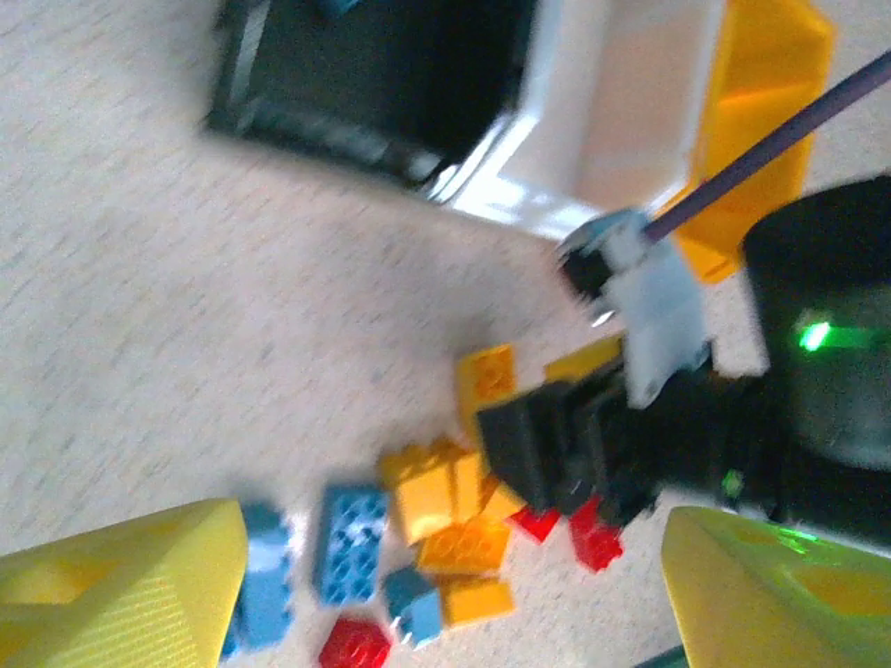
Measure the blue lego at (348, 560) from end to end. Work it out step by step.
Physical size ≈ 6.5 cm
Edge pixels: (342, 606), (358, 485)
Size in the image = √((358 − 342)² + (606 − 485)²) = 122 px
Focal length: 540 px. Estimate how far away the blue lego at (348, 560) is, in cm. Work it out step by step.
Distance from the camera = focal length × physical size ÷ size in the image = 540 × 6.5 ÷ 122 = 28.8 cm
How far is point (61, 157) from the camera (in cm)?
22.3
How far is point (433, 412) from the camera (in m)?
0.34
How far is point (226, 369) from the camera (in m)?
0.27
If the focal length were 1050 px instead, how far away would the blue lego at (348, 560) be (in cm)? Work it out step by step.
Distance from the camera = focal length × physical size ÷ size in the image = 1050 × 6.5 ÷ 122 = 55.9 cm
